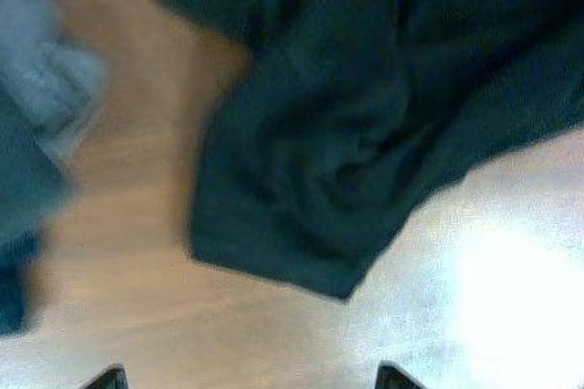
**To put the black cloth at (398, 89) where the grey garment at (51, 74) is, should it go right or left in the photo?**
Left

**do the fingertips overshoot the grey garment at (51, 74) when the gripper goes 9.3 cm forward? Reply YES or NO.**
NO

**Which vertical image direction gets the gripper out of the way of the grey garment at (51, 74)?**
Down

